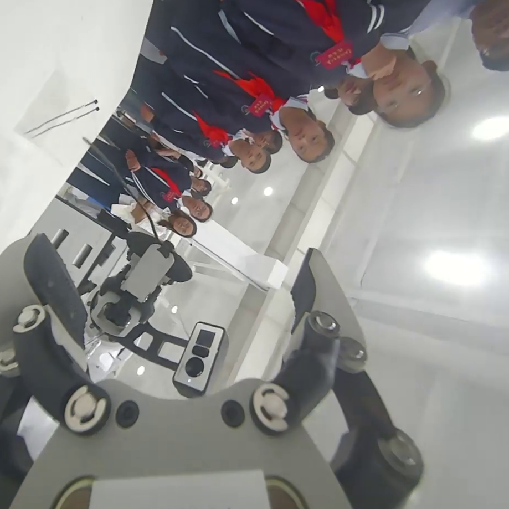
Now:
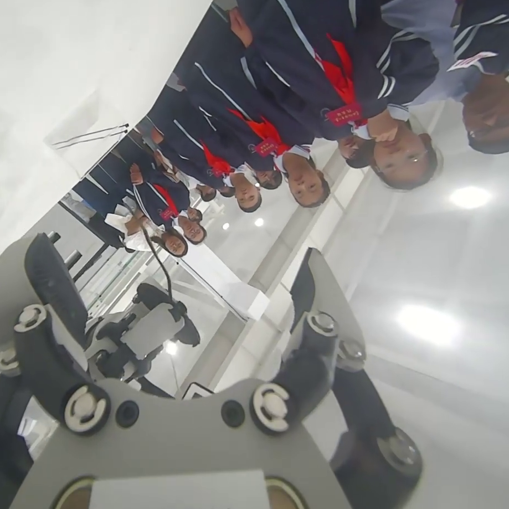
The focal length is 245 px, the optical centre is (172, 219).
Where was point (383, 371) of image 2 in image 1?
[412, 320]
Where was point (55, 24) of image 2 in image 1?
out of view
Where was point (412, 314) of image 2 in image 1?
[439, 261]
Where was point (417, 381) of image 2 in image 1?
[449, 326]
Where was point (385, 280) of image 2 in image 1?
[406, 230]
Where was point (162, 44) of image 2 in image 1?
[121, 14]
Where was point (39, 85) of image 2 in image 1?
out of view
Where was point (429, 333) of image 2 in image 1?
[458, 276]
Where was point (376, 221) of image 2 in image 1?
[391, 170]
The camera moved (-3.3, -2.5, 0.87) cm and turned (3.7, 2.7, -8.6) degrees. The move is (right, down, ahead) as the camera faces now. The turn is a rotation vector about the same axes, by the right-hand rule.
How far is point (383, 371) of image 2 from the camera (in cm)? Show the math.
In image 1: (412, 320)
Lens distortion: small
With the camera's turn undone = (412, 320) rotated by (-3.7, -2.7, 8.6) degrees = (379, 368)
Shift in x = 379 - 383 = -4 px, too small to triangulate
Estimated depth ≈ 258.6 cm
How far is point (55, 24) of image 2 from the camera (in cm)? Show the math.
In image 1: out of view, so can't triangulate
Estimated depth ≈ 16.8 cm
